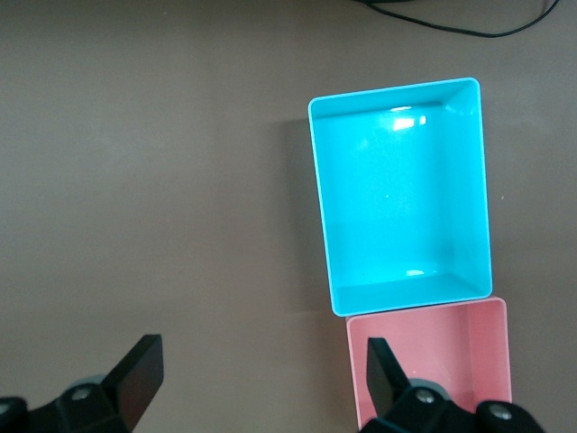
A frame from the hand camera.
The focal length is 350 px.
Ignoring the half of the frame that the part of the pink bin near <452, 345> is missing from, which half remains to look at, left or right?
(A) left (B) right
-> B
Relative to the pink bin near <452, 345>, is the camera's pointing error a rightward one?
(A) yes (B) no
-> B
